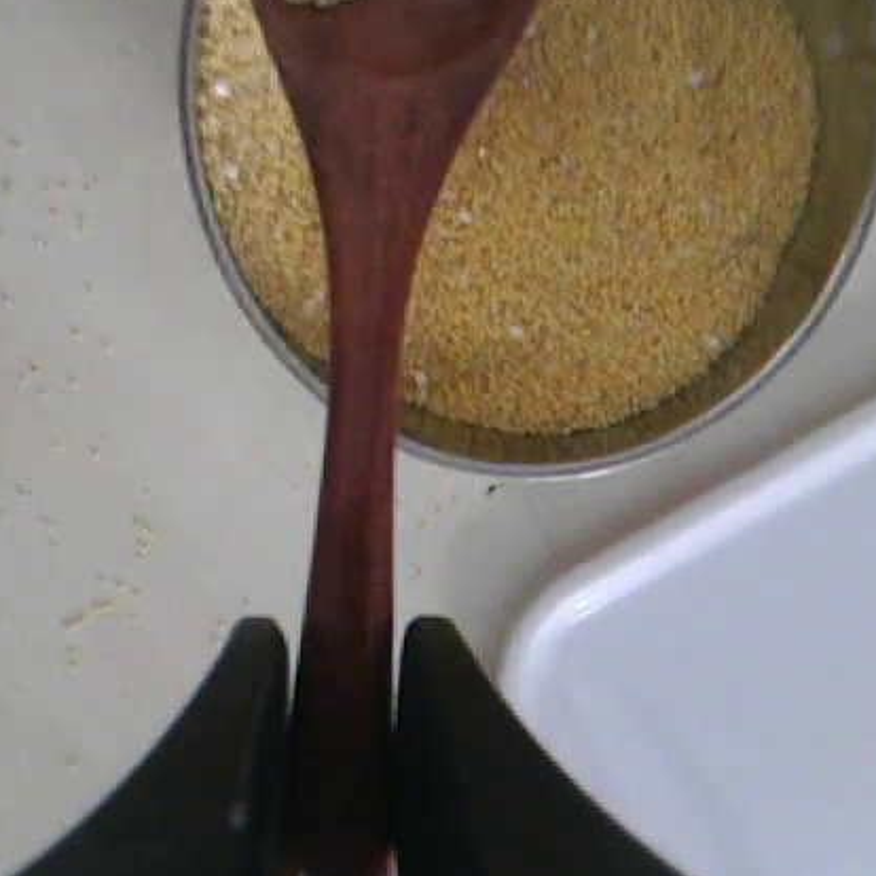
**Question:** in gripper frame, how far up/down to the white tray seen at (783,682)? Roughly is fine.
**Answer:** down 106 mm

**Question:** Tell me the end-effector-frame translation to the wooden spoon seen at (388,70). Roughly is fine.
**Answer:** right 5 mm, up 67 mm, forward 21 mm

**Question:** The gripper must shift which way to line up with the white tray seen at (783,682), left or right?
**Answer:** right

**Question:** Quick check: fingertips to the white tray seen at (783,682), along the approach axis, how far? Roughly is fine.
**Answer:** 154 mm

